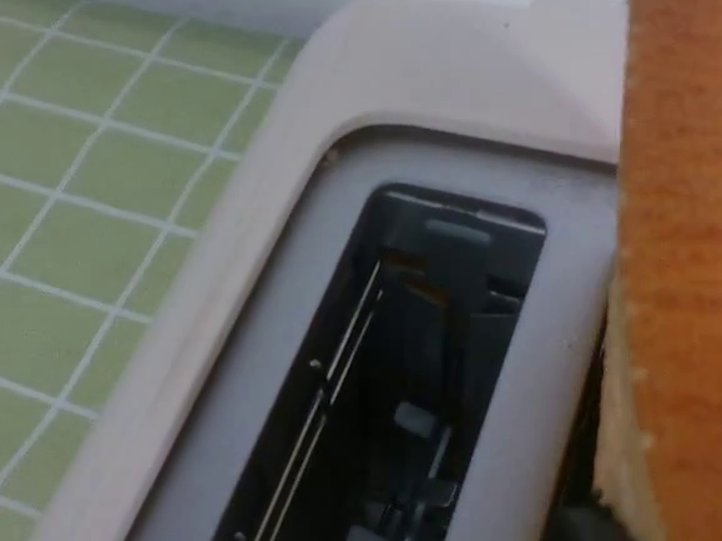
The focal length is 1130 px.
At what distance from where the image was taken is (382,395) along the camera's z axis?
0.21 m

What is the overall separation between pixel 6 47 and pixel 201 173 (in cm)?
12.4

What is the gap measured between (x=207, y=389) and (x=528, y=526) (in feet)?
0.17

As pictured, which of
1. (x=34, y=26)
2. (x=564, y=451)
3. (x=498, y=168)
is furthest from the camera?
(x=34, y=26)

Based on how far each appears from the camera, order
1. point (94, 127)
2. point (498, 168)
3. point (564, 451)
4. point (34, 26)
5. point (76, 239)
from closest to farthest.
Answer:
1. point (564, 451)
2. point (498, 168)
3. point (76, 239)
4. point (94, 127)
5. point (34, 26)

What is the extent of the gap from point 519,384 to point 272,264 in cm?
4.5

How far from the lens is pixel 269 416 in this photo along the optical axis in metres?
0.17

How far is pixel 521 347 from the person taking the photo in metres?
0.18

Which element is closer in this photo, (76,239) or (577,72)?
(577,72)

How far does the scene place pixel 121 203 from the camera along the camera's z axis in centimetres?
42.7

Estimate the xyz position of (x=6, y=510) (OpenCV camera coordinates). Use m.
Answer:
(-0.111, 0.076, 0.346)

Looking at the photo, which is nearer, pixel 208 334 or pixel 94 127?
pixel 208 334

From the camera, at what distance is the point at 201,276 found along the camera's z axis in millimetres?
190

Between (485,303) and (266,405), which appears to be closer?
(266,405)

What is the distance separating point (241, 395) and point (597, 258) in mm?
63

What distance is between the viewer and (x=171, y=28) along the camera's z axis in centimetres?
49.3

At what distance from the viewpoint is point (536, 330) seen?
0.18 meters

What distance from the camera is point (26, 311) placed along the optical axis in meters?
0.40

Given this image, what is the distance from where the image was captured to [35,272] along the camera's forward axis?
0.41m

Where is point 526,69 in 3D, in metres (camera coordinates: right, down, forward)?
(0.030, -0.036, 0.212)

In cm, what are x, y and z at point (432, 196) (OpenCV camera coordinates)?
(1.2, -1.3, 20.1)
